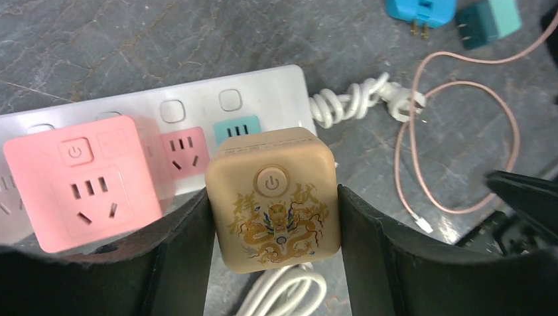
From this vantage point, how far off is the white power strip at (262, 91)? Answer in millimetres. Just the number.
219
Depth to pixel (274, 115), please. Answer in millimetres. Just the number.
222
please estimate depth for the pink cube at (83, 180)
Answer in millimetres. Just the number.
142
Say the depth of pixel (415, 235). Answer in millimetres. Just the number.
87
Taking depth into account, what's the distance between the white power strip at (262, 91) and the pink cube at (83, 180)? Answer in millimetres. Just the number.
130
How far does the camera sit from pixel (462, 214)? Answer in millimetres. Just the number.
305
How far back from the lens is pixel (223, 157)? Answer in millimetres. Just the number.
119
